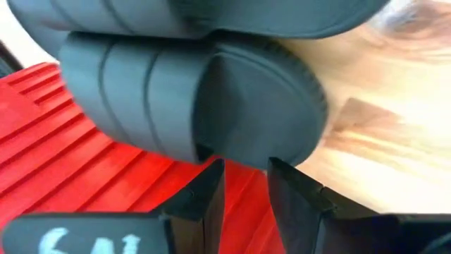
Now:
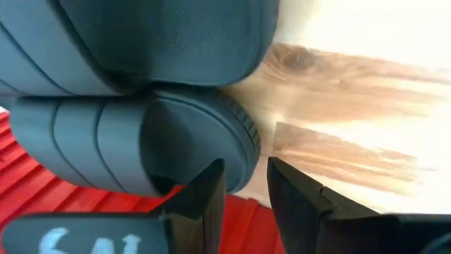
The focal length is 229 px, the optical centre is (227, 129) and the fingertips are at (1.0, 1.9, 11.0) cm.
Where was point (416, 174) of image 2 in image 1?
out of view
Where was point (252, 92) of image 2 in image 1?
[329, 58]
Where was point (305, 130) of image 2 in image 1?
[383, 111]
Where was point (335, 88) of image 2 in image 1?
[446, 60]
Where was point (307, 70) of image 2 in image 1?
[417, 32]
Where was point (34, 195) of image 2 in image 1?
[65, 148]
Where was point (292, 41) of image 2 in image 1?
out of view
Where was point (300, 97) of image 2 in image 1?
[393, 68]
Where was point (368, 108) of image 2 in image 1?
out of view
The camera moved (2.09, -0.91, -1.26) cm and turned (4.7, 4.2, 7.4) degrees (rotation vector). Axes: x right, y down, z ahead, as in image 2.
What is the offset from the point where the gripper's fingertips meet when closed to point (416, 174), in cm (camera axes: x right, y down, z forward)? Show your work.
Same point in image 1: out of view, so can't triangulate
Estimated depth ≈ 11.0 cm
Right of the camera ≈ 9.3 cm
Down from the camera ≈ 2.2 cm
From the fingertips = (right, down, depth) - fingertips = (9.3, 2.2, 11.0) - (1.0, 1.9, 11.0) = (8.3, 0.3, 0.0) cm
Would the fingertips close on that exact spot? no
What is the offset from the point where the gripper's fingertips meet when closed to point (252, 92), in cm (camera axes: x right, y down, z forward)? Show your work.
Same point in image 1: (329, 58)
Lens distortion: small
With the camera's turn undone = (329, 58) rotated by (-4.7, -4.2, -7.4) degrees = (299, 69)
Disparity in x = 299 - 252 = 47 px
Pixels from centre = 299 - 227 = 72 px
Depth = (focal length · move right - pixels from centre · move ahead) / disparity = (229 · 2.09 - 72 · (-1.26)) / 47 = (478.61 - (-90.72)) / 47 = 569.33 / 47 = 12.1 cm
Right of the camera = (x - centre x) · depth / focal length = (252 - 227) · 12.1 / 229 = 1.3 cm
Down from the camera = (y - centre y) · depth / focal length = (92 - 129) · 12.1 / 229 = -2.0 cm
From the fingertips = (right, down, depth) - fingertips = (1.3, -2.0, 12.1) - (1.0, 1.9, 11.0) = (0.3, -3.9, 1.1) cm
Would the fingertips close on that exact spot? no
